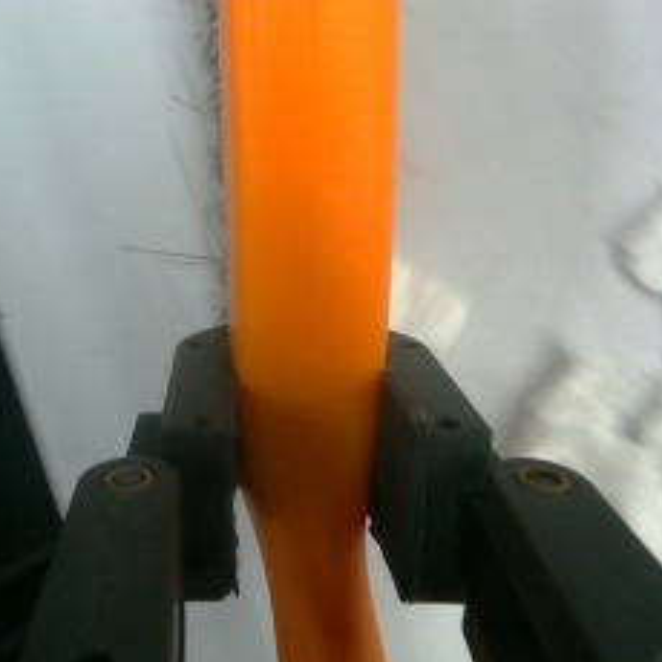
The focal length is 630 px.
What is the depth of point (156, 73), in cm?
16.2
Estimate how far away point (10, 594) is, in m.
0.066
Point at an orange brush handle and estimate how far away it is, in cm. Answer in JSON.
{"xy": [306, 50], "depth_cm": 7.7}
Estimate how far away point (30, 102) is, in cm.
16.9
